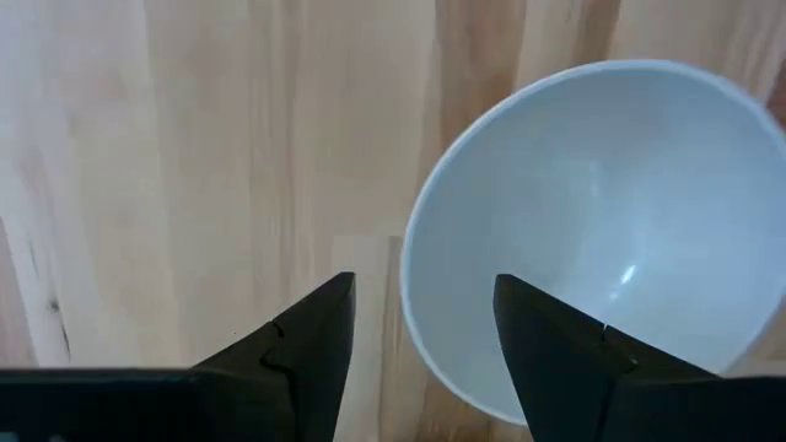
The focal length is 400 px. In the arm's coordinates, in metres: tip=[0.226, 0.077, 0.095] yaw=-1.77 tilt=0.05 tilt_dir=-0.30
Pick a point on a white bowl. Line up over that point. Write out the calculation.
White bowl: pixel (604, 192)
Where the gripper would land: (414, 201)
Error right in the picture ≈ 0.092 m
Error up in the picture ≈ 0.008 m
Picture right, in the arm's axes = (cos(yaw), sin(yaw)) = (cos(-1.77), sin(-1.77)) = (-0.198, -0.980)
Picture up, in the arm's axes = (-sin(yaw), cos(yaw)) = (0.980, -0.198)
Move = error right × picture right + error up × picture up = 0.092 × (-0.198, -0.980) + 0.008 × (0.980, -0.198) = (-0.010, -0.092) m
Target = tip + move = (0.226, 0.077) + (-0.010, -0.092) = (0.216, -0.015) m
Distance to move = √((-0.010)² + (-0.092)²) = 0.093 m
Lined up to begin with (within 0.02 m)? 0.093 ≥ 0.02, so no
